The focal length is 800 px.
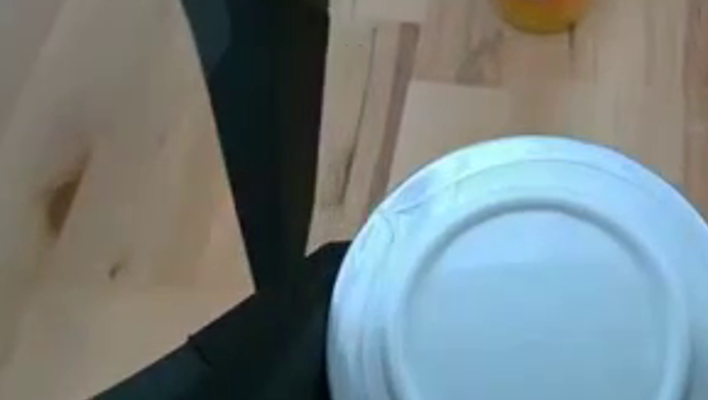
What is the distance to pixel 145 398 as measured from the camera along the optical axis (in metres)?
0.067

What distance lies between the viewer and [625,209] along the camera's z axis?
3.28 inches

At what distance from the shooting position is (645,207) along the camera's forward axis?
8.4cm

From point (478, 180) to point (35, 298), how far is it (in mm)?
289

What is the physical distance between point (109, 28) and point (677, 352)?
14.20 inches

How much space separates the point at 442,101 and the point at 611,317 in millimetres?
272

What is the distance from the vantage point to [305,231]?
13.7cm

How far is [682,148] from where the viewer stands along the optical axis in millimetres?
320

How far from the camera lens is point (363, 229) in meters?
0.090

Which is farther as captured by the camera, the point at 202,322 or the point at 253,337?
the point at 202,322

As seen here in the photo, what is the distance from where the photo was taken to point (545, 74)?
34.5 centimetres

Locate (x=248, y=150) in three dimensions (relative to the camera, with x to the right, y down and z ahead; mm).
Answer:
(-16, -8, 126)

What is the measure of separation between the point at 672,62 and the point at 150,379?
12.59 inches

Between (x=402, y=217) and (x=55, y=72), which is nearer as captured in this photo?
(x=402, y=217)

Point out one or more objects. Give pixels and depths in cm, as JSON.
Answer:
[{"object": "white-lidded jar", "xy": [537, 349], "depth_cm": 8.1}]

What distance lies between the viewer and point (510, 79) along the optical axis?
1.137 feet

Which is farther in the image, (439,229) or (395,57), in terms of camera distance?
(395,57)

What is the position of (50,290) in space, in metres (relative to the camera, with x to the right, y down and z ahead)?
(-0.120, 0.036, 0.338)
